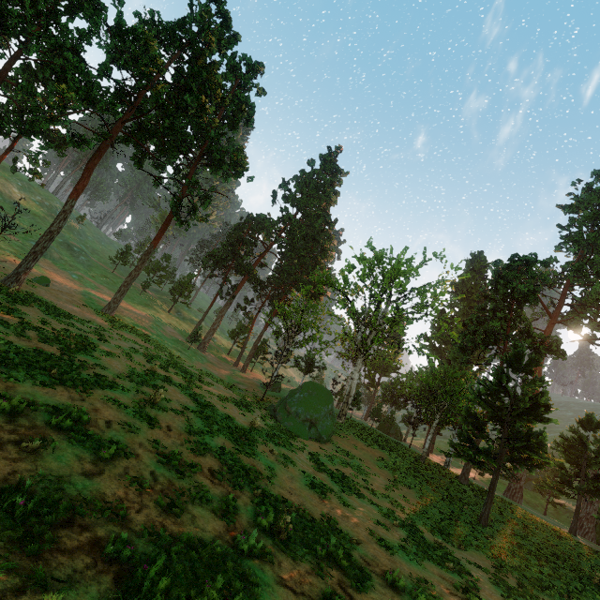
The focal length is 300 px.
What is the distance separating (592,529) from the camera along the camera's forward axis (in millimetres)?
32312

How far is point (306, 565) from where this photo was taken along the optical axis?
30.1 ft

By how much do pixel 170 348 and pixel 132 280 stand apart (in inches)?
361

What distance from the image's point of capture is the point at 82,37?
26.5m

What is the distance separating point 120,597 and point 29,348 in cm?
1332

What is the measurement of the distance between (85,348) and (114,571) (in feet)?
51.7

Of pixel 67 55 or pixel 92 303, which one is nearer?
pixel 67 55

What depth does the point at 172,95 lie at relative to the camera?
32.8 meters

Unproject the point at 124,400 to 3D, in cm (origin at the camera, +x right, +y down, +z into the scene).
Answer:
(-803, 461, 1371)

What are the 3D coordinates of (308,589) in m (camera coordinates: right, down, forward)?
(0.24, 7.87, 8.16)

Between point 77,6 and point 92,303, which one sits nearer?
point 77,6

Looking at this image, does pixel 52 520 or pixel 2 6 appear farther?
pixel 2 6

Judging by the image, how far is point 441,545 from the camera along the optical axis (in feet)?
54.9

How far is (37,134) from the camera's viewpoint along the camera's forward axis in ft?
81.1

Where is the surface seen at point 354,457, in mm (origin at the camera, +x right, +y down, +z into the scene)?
(4879, 13969, 26688)

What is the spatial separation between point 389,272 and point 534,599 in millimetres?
27458

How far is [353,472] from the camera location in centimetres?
2334

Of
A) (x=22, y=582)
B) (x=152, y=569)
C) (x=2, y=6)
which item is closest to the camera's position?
(x=22, y=582)

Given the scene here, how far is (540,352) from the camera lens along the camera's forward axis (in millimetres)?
26719

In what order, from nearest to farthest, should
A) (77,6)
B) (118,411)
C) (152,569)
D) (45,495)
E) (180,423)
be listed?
(152,569) → (45,495) → (118,411) → (180,423) → (77,6)

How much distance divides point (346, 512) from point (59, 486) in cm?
1319

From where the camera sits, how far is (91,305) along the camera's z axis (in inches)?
1326

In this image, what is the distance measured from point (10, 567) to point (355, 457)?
86.8 feet
